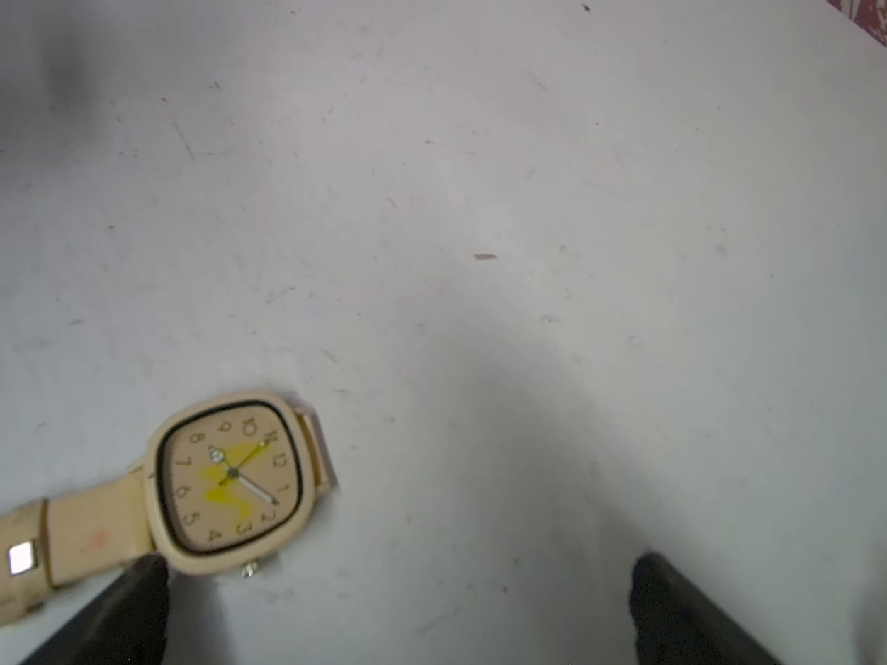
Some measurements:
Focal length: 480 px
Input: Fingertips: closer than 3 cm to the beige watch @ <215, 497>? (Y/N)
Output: N
